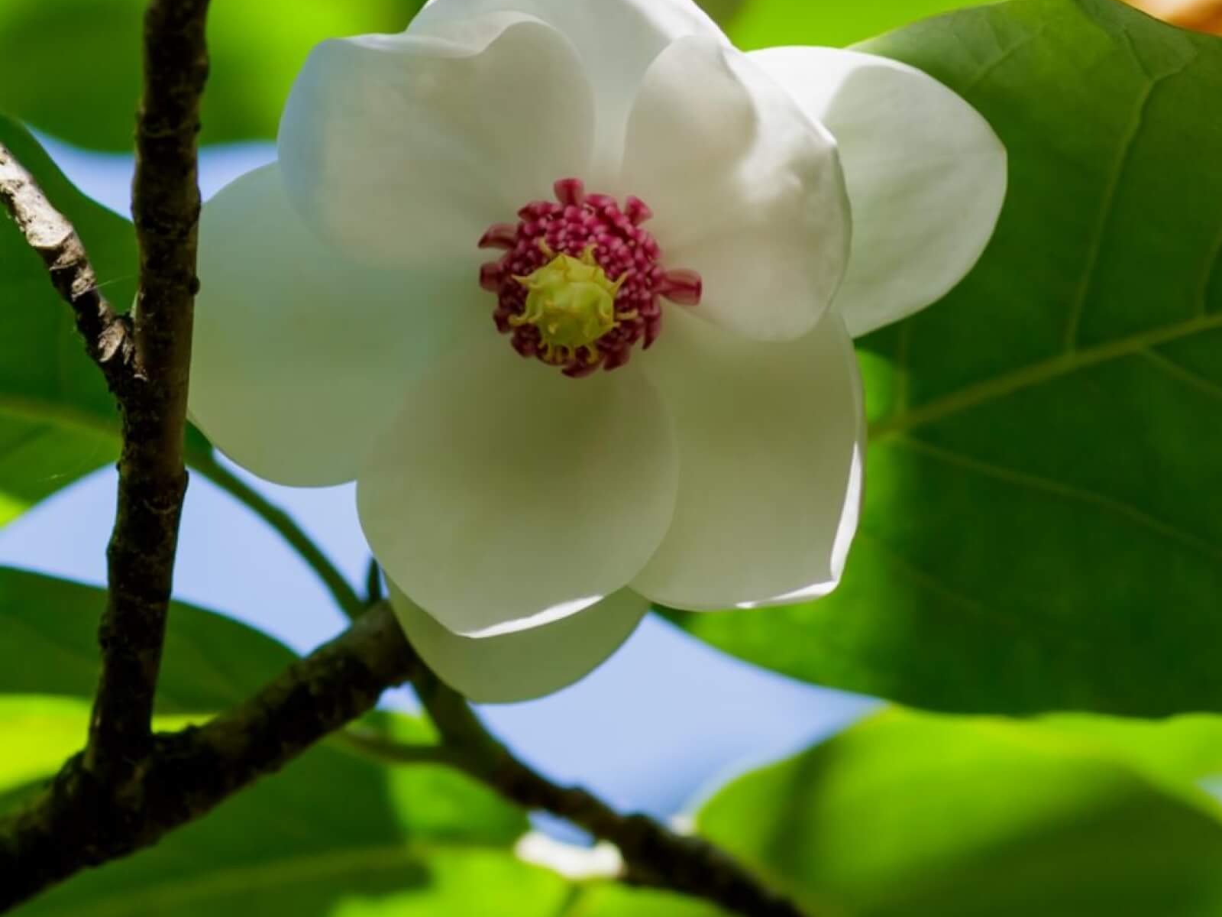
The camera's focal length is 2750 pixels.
I need the width of the yellow pistil cone. -> About 1.2cm.
What's the depth of the thin twig located at <285, 531> in this frame? -> Close to 38.5cm.
need width of the white petal located at <307, 338> -> 3.5cm, roughly.
The thin twig located at <285, 531> width? -> I'd say 0.3cm.
How wide is the flower center, for grasping purposes? -> That'd be about 2.6cm.
